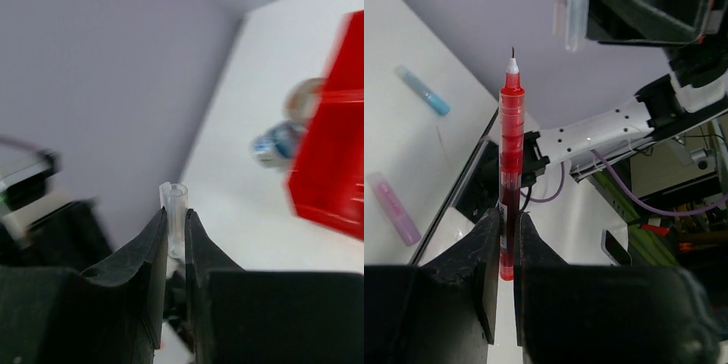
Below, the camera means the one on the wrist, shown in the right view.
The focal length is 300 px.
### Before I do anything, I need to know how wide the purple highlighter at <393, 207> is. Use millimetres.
26 millimetres.

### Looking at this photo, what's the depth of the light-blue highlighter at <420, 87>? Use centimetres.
55.5 centimetres.

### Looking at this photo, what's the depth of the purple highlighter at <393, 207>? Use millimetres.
428 millimetres.

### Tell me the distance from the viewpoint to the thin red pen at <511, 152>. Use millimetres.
119 millimetres.

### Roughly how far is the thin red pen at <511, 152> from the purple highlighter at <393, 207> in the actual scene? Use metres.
0.360 metres.

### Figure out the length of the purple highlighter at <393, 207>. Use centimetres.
11.9 centimetres.

